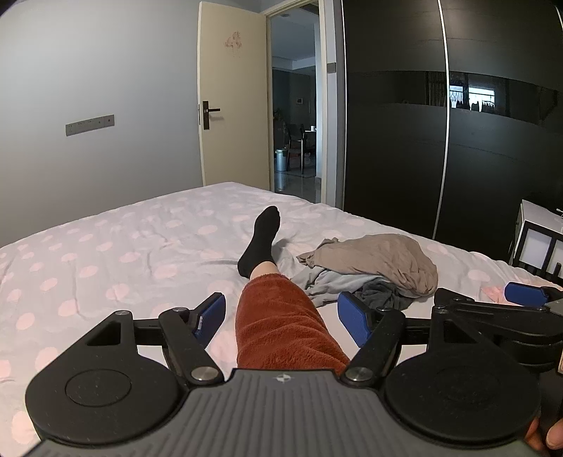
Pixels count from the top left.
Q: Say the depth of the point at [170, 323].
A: 9.1 cm
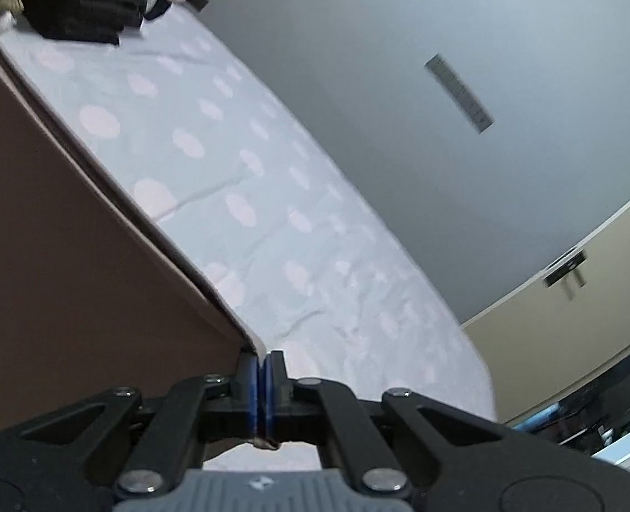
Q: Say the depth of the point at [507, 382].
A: 217.4 cm
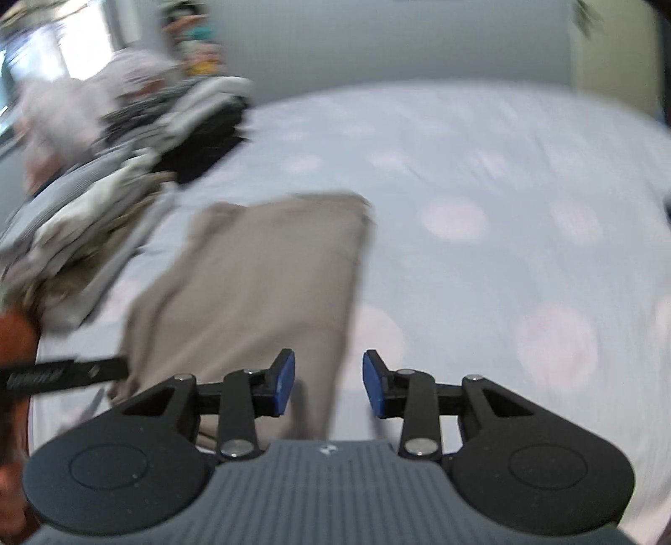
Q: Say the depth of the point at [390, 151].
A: 49.2 cm
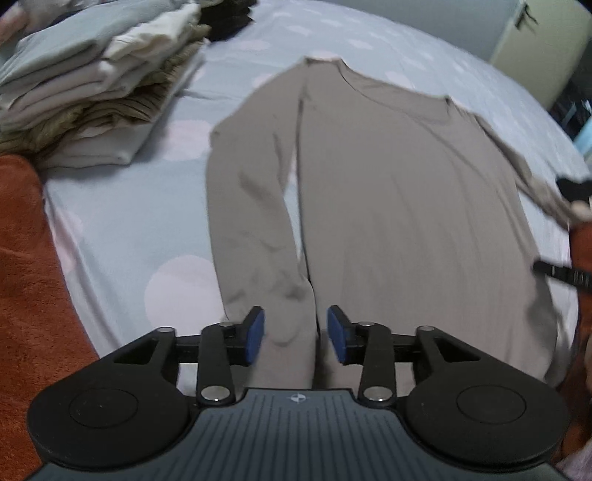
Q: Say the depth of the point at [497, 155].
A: 38.6 cm
